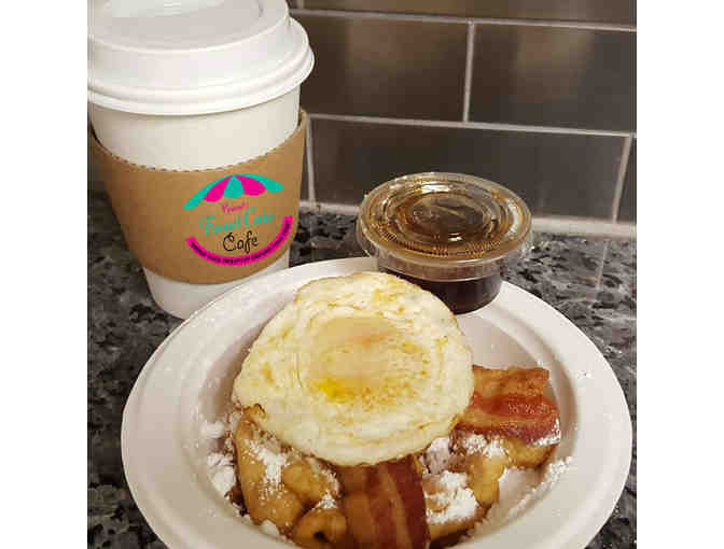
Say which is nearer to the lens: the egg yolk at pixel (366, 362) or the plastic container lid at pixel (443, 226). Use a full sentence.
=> In this photo, of the egg yolk at pixel (366, 362) and the plastic container lid at pixel (443, 226), the one closer to the camera is the egg yolk.
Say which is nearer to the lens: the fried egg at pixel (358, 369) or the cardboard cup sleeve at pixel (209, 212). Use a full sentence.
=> In this photo, of the fried egg at pixel (358, 369) and the cardboard cup sleeve at pixel (209, 212), the one closer to the camera is the fried egg.
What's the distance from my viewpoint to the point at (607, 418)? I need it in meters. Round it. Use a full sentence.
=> Looking through the camera, the point at (607, 418) is about 0.41 meters away.
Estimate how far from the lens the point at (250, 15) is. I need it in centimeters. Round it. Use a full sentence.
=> From where the picture was taken, the point at (250, 15) is about 45 centimeters away.
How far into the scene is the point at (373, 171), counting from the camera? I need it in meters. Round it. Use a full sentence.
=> The camera sees the point at (373, 171) at a depth of 0.58 meters.
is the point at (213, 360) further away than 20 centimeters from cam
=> yes
